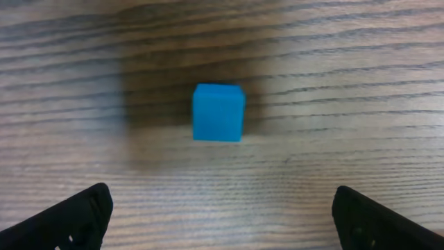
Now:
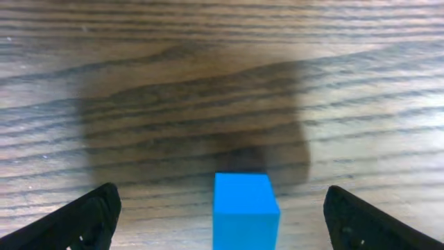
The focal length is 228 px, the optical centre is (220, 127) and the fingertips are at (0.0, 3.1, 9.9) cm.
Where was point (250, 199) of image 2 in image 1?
[222, 93]
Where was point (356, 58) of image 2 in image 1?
out of view
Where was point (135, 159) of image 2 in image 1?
[134, 70]
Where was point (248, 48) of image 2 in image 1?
out of view
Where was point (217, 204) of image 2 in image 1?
[197, 93]
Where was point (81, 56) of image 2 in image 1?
out of view
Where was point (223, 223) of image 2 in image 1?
[201, 105]
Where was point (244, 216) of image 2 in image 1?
[217, 99]
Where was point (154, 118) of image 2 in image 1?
[150, 33]
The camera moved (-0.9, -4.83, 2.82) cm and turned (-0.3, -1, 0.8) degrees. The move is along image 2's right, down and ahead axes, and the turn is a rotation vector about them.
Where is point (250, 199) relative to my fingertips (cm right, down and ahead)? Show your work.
In image 1: (222, 93)
Lens distortion: small
With the camera's turn undone = (222, 93) rotated by (0.3, 1, -0.8) degrees = (225, 92)
Shift in y = 92 − 199 = -107 px
Pixels from centre = 92 − 127 = -35 px
Depth = (focal length × move down − pixels from centre × move ahead) ÷ shift = (228 × (-4.83) − (-35) × 2.82) ÷ (-107) = (-1101.24 − (-98.7)) ÷ (-107) = -1002.54 ÷ (-107) = 9.4 cm
Right of the camera = (x − centre x) × depth ÷ focal length = (250 − 220) × 9.4 ÷ 228 = 1.2 cm
Down from the camera = (y − centre y) × depth ÷ focal length = (199 − 127) × 9.4 ÷ 228 = 3.0 cm
From the fingertips = (right, down, depth) − fingertips = (1.2, 3.0, 9.4) − (0.0, 3.1, 9.9) = (1.2, -0.1, -0.5) cm
If I closed now, would that point be between the fingertips? yes
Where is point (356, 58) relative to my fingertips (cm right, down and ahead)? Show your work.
In image 1: out of view, so can't triangulate
Depth by eye ≈ 9.1 cm
Right of the camera = (x − centre x) × depth ÷ focal length = (356 − 220) × 9.1 ÷ 228 = 5.4 cm
Down from the camera = (y − centre y) × depth ÷ focal length = (58 − 127) × 9.1 ÷ 228 = -2.8 cm
From the fingertips = (right, down, depth) − fingertips = (5.4, -2.8, 9.1) − (0.0, 3.1, 9.9) = (5.4, -5.9, -0.8) cm
If I closed now, would that point be between the fingertips? no
